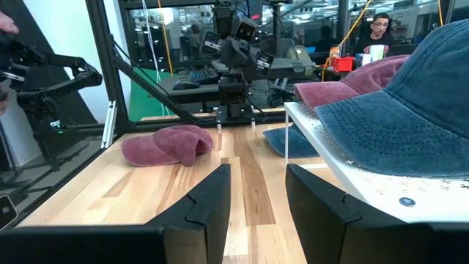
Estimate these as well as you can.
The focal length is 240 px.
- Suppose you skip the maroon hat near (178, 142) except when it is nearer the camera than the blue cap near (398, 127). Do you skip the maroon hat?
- yes
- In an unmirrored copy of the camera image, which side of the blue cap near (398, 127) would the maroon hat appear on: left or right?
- left
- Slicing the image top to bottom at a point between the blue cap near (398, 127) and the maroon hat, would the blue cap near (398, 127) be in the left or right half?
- right
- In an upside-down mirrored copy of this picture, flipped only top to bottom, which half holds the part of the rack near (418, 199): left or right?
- right
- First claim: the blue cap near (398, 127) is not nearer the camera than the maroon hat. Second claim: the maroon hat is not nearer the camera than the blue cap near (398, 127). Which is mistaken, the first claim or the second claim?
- the first claim
